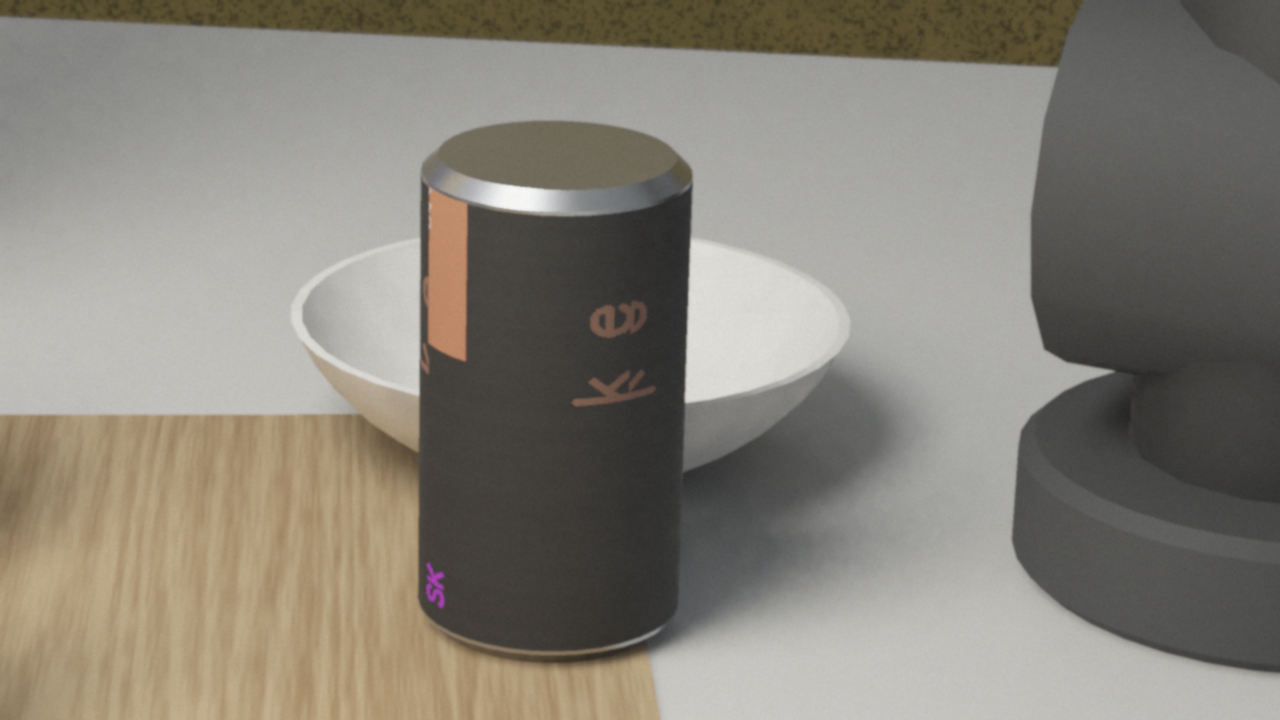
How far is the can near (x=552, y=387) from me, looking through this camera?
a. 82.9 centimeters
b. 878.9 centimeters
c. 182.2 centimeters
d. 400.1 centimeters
a. 82.9 centimeters
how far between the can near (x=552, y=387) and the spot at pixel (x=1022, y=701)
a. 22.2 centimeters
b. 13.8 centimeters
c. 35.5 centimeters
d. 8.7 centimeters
b. 13.8 centimeters
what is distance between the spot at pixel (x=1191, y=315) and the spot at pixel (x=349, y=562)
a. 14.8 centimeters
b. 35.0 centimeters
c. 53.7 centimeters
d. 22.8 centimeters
d. 22.8 centimeters
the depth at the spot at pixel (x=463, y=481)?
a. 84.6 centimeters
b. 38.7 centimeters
a. 84.6 centimeters
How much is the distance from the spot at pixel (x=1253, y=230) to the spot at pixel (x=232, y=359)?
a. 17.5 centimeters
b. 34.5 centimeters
b. 34.5 centimeters
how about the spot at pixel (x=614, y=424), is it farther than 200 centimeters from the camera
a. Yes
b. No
b. No
